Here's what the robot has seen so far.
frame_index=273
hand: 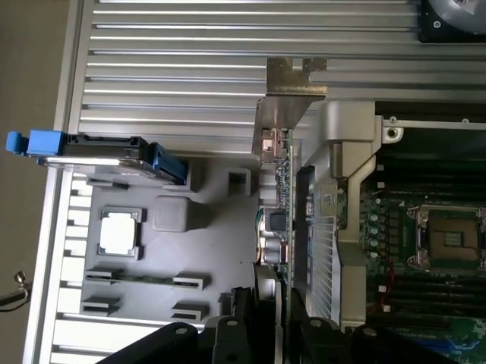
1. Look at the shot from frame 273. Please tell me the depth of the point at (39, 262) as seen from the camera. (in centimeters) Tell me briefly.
39.0 centimeters or so.
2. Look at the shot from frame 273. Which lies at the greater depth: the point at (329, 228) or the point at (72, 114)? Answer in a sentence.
The point at (72, 114) sits farther back.
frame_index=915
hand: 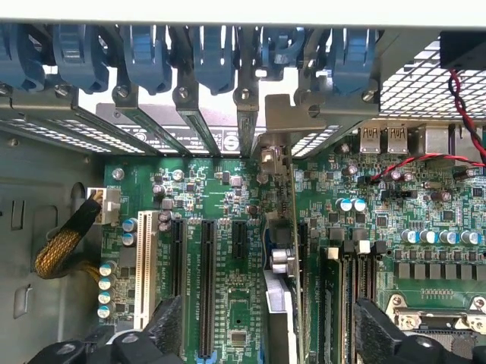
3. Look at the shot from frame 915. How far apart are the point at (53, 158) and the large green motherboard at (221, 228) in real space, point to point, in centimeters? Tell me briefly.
roughly 11.0 centimeters
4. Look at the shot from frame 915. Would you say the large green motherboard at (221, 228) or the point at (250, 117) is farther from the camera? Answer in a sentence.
That's the large green motherboard at (221, 228).
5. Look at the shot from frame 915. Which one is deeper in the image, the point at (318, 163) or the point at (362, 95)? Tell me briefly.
Farther: the point at (318, 163)
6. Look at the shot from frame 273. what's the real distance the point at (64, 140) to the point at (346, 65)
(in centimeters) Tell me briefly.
About 34.5 centimeters.
